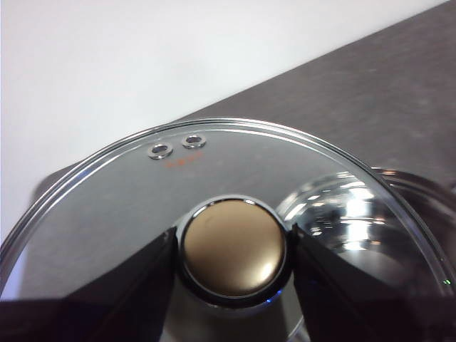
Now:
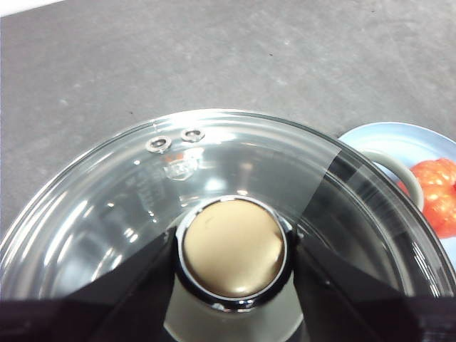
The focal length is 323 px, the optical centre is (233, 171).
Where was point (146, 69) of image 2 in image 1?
[310, 130]
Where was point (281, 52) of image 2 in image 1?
[418, 110]
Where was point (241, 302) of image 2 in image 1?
moved
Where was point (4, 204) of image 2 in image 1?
hidden
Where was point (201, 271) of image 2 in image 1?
moved
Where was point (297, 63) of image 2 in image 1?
[432, 119]
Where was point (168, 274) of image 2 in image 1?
on the gripper
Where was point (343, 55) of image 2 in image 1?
out of view
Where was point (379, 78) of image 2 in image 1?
out of view
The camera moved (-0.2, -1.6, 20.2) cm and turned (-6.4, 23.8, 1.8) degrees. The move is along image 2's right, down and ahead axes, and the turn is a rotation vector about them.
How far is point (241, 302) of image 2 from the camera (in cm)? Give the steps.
In image 1: it moved, so can't triangulate
Estimated depth ≈ 10.3 cm
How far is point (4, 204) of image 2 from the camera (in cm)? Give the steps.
In image 1: hidden, so can't triangulate
Estimated depth ≈ 34.0 cm
